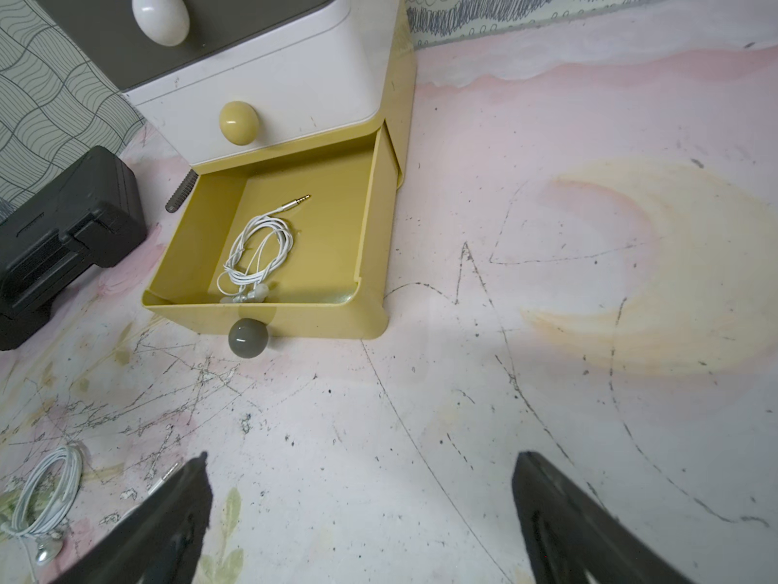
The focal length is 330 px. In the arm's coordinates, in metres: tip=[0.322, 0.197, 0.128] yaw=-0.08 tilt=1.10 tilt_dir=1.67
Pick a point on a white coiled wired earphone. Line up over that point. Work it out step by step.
White coiled wired earphone: at (257, 253)
Spot straight below the gripper: (430, 499)
Gap right in the image ≈ -0.149 m
Gap up in the image ≈ 0.198 m
Image right, in the arm's axes = (cos(yaw), sin(yaw)) = (cos(-0.08), sin(-0.08)) = (0.997, -0.080)
Image up, in the arm's axes = (-sin(yaw), cos(yaw)) = (0.080, 0.997)
Move = gap right × image right + gap up × image up = -0.149 × (0.997, -0.080) + 0.198 × (0.080, 0.997) = (-0.133, 0.209) m
Target = tip + move = (0.322, 0.197) + (-0.133, 0.209) = (0.189, 0.406) m
Distance to move = √((-0.133)² + 0.209²) = 0.248 m
Lined up before the move (within 0.02 m)? 0.248 ≥ 0.02, so no
